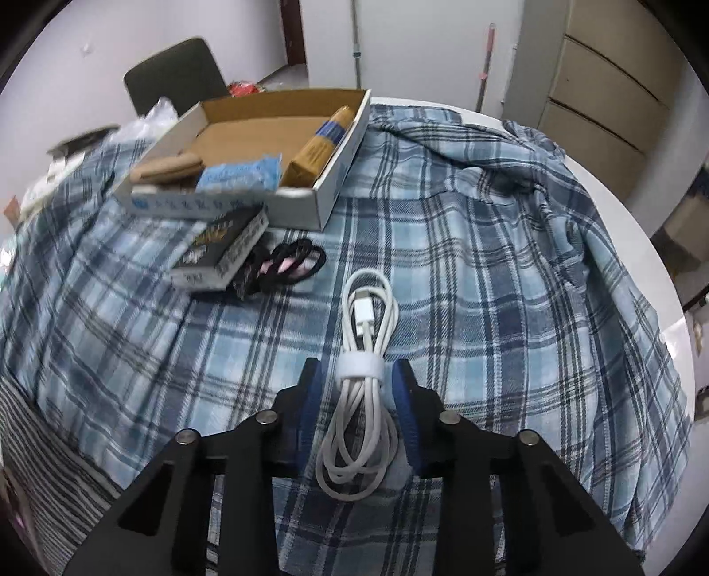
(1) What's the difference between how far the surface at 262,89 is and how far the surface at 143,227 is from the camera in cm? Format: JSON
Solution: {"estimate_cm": 187.4}
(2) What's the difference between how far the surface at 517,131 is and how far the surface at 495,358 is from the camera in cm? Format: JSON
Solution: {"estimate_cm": 13.0}
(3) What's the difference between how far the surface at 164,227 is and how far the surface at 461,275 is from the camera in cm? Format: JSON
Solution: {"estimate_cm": 4.8}
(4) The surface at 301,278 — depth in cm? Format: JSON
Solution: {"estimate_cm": 15.2}
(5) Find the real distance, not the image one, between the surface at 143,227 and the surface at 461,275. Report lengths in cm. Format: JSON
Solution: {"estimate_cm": 28.9}
